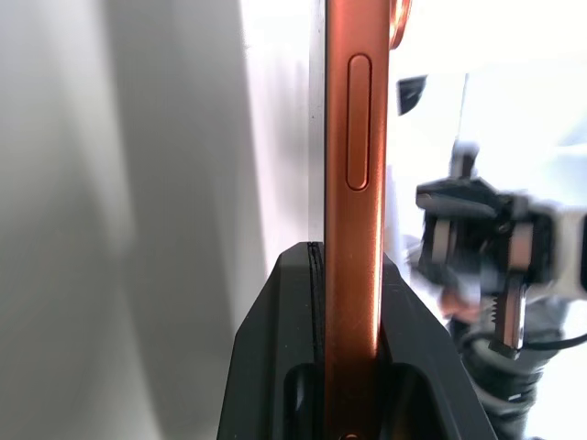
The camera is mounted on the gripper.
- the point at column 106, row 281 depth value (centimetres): 9.2
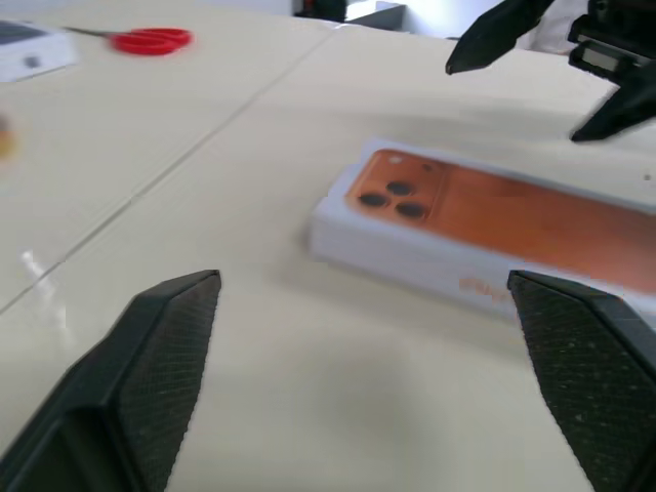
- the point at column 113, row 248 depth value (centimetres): 21.5
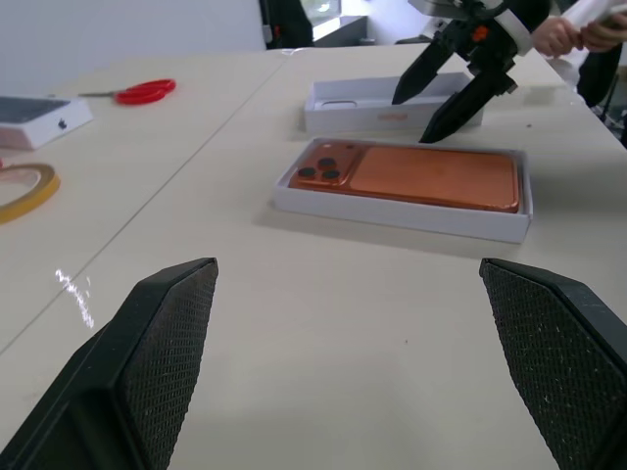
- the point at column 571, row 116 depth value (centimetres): 39.2
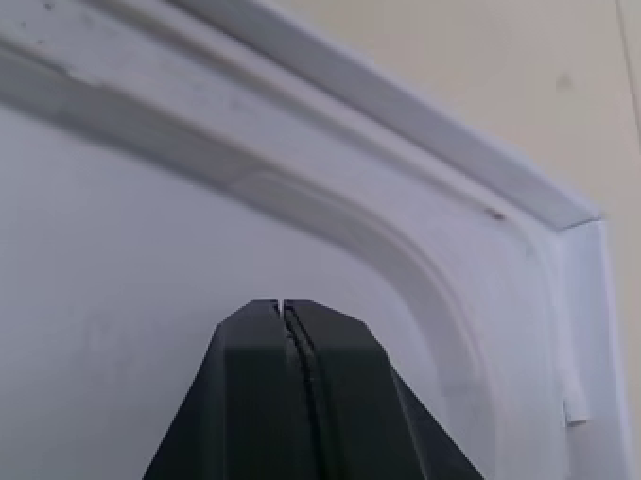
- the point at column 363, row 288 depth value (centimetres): 11.7
